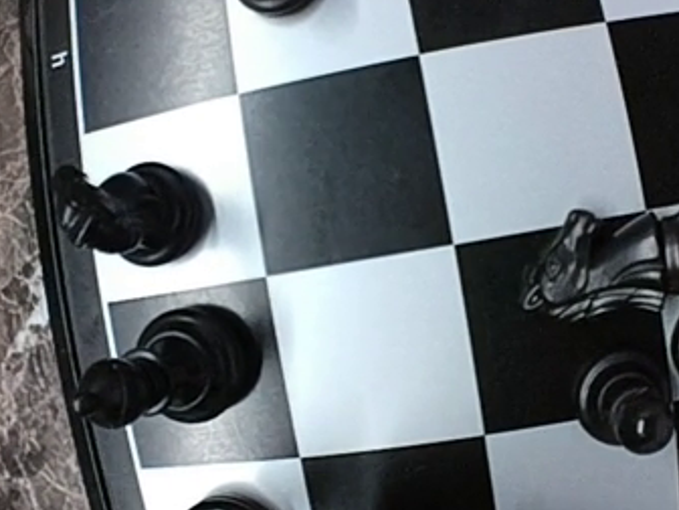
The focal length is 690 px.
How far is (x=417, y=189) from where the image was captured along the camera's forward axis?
11.0 centimetres

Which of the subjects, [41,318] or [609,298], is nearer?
[609,298]

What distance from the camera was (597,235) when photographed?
9.9 centimetres

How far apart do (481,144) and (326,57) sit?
30 millimetres

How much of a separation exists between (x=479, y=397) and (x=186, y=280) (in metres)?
0.054

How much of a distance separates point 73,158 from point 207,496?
66mm

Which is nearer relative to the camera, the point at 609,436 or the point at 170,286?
the point at 609,436

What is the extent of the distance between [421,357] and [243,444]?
0.035 m

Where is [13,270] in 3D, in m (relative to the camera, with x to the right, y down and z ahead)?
(-0.074, 0.004, 0.147)

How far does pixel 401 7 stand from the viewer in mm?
110

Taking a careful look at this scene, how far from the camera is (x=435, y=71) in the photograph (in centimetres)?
10.9

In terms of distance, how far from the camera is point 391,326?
0.367 ft

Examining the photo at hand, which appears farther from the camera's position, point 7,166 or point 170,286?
point 7,166

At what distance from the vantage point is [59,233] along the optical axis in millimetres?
125

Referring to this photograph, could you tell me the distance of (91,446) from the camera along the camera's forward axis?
124 millimetres

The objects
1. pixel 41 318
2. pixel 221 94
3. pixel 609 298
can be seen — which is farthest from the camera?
pixel 41 318

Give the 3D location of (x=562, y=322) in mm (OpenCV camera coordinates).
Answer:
(35, 11, 106)

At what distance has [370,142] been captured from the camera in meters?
0.112

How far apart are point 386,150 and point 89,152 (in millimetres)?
56

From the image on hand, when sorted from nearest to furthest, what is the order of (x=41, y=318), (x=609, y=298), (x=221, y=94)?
(x=609, y=298)
(x=221, y=94)
(x=41, y=318)

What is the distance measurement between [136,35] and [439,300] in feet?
0.238

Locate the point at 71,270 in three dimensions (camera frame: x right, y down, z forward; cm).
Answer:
(-5.1, 0.3, 12.5)

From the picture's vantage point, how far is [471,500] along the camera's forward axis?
0.360ft
